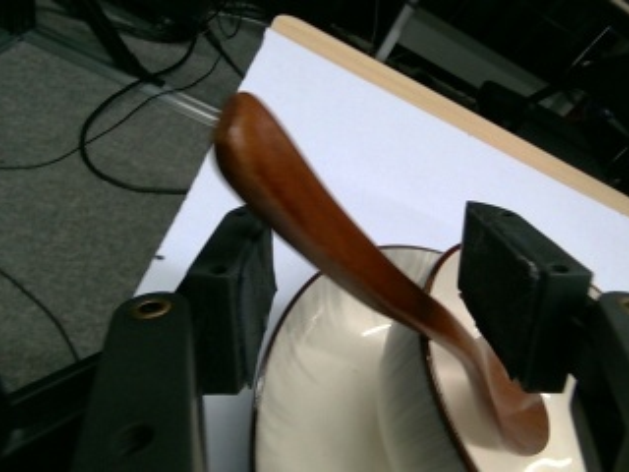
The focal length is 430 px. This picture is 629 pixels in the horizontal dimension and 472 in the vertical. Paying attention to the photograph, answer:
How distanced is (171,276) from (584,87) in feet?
3.701

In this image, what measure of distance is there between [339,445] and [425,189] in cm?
19.0

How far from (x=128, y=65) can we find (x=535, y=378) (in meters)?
1.388

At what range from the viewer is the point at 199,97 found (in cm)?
134.6

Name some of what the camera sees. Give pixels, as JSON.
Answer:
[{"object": "long brown wooden spoon", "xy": [337, 240]}]

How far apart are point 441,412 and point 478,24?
1.770m

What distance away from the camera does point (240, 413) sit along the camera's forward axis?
0.493 ft

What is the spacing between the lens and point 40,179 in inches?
37.16

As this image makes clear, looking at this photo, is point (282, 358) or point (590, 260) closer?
point (282, 358)

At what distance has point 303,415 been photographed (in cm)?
15.2

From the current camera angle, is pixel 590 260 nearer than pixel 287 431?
No

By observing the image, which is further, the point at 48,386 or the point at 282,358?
the point at 282,358

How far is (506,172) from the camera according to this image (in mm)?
371

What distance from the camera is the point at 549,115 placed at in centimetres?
126.0

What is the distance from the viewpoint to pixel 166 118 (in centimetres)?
122.5

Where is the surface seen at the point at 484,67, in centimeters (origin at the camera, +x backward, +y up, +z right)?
(-164.3, 66.5, 67.3)

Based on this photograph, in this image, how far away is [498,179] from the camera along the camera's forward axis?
1.154 feet

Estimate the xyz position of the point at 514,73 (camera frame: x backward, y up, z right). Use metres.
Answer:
(-1.631, 0.640, 0.788)
